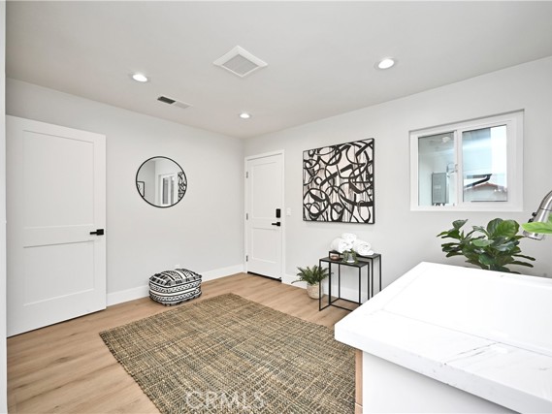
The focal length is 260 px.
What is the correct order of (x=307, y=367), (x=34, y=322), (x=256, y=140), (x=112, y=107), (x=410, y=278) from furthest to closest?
(x=256, y=140) → (x=112, y=107) → (x=34, y=322) → (x=307, y=367) → (x=410, y=278)

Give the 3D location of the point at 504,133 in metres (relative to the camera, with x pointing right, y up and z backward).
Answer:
(2.03, 0.65, -2.33)

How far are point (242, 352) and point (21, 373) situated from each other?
1.54 meters

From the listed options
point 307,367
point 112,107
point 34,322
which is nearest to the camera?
point 307,367

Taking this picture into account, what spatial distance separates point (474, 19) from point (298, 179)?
2.41 m

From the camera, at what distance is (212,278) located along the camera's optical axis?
4046 millimetres

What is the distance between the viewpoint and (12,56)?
6.48 feet

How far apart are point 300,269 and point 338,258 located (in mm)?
566

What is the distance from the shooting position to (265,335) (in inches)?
91.7

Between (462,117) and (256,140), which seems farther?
(256,140)

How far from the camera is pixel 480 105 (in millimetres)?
2360

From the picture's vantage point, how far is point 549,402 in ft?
1.39

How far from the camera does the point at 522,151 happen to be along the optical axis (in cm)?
222

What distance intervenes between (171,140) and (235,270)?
7.62 feet

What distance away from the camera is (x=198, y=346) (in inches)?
84.5

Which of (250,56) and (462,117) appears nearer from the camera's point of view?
(250,56)

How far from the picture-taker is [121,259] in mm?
3094

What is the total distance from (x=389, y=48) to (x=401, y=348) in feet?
6.89

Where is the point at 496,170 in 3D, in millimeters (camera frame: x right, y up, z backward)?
(1986, 332, -2369)

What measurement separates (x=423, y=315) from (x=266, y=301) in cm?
261

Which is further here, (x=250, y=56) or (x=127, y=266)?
(x=127, y=266)

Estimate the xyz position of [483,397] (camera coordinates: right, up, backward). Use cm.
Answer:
(38, -34, -47)

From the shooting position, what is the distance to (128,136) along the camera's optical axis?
3.15 m
